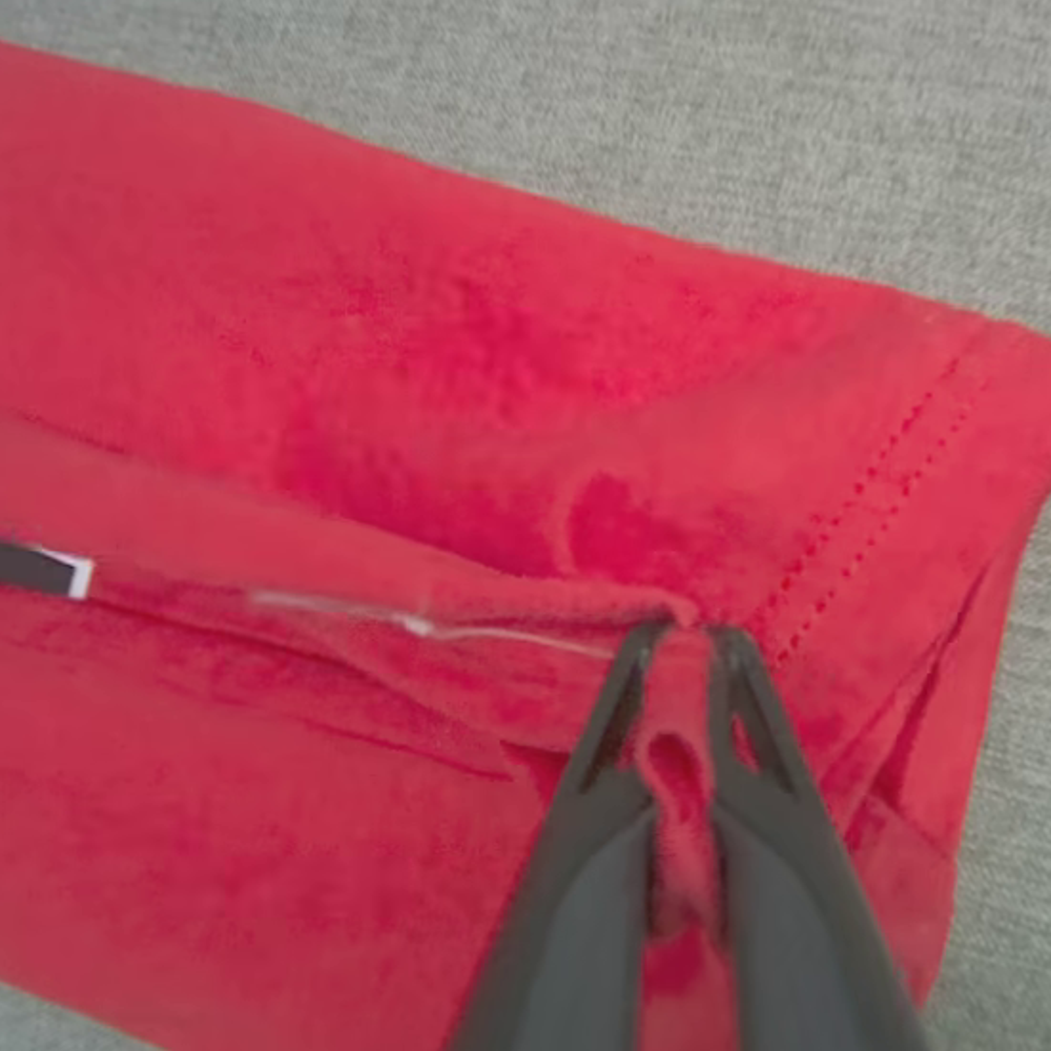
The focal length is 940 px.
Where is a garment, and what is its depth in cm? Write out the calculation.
Location: (266, 426)
Edges: (29, 988), (283, 114)
Size in the image = √((283 - 29)² + (988 - 114)²) = 910 px
Physical size ≈ 15.2 cm
Depth = focal length × physical size / size in the image = 940 × 15.2 / 910 = 15.7 cm
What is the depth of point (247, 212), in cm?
15.3
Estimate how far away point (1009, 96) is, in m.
0.138
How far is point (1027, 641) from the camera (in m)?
0.128
